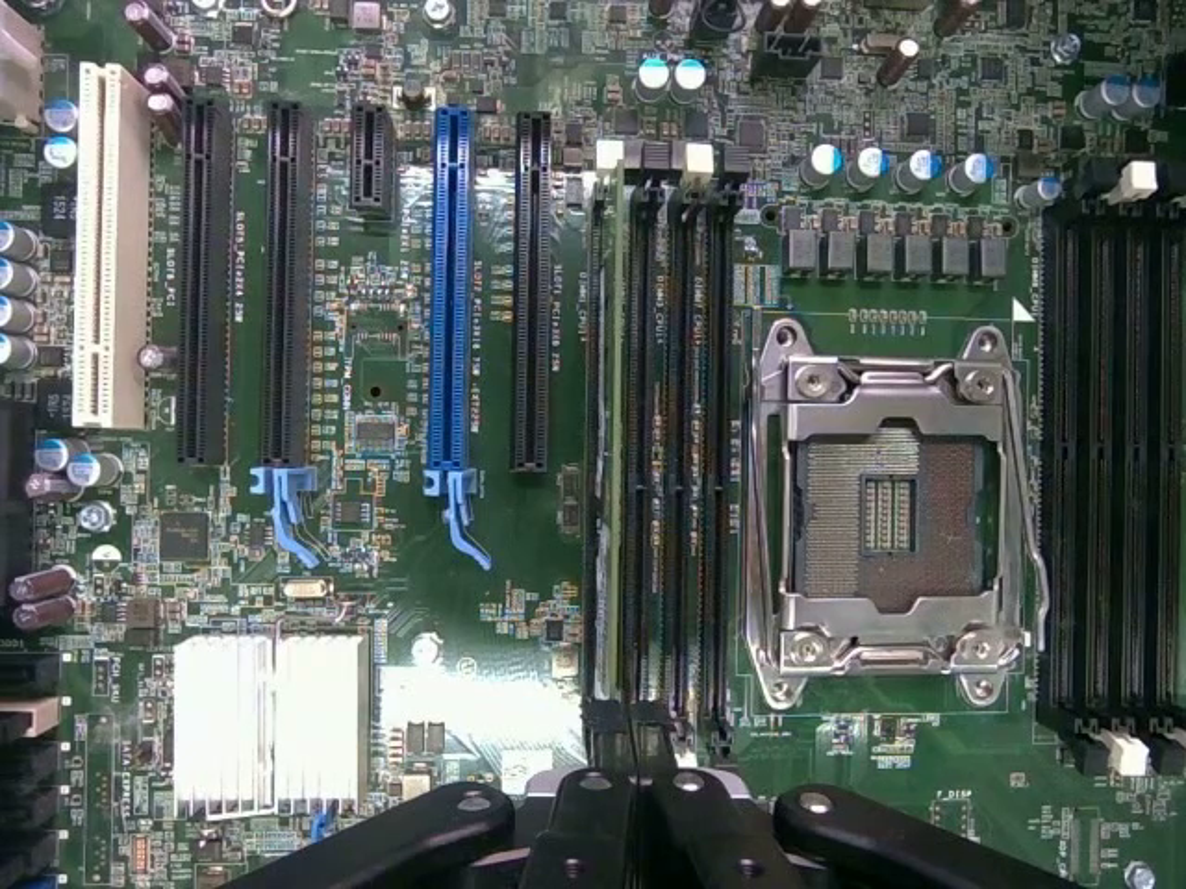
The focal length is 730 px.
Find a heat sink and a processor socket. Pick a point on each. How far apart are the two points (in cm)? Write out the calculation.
Heat sink: pixel (273, 721), depth ≈ 17.9 cm
Processor socket: pixel (899, 493), depth ≈ 19.4 cm
Offset across the image ≈ 17.0 cm
Depth offset = 19.4 - 17.9 = 1.5 cm
Straight-line distance = √(offset across the image² + depth offset²) = √(17.0² + 1.5²) = 17.1 cm
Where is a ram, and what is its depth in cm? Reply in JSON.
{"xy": [605, 447], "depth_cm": 19.1}
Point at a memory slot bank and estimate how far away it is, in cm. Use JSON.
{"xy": [675, 447], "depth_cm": 19.1}
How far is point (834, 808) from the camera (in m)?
0.09
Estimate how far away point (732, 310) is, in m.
0.19
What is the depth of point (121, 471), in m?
0.18
